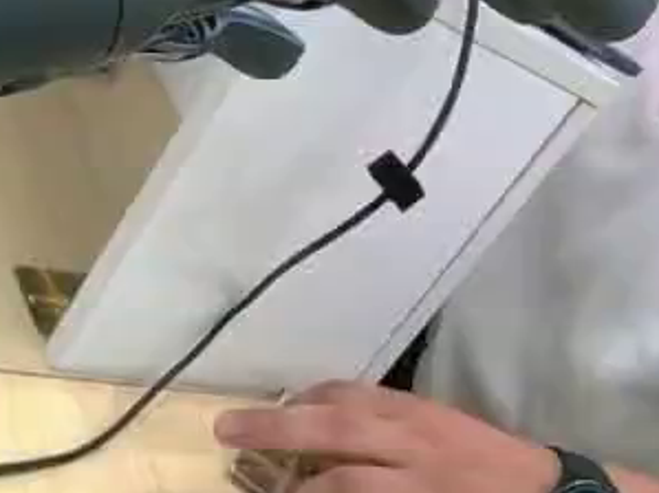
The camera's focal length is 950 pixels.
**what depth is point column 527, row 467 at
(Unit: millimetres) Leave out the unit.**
461

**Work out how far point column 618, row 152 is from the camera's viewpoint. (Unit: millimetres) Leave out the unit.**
643

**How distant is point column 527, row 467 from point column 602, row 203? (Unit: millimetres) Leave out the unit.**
250

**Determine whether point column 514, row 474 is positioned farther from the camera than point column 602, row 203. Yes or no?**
no

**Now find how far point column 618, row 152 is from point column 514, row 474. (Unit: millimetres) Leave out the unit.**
281

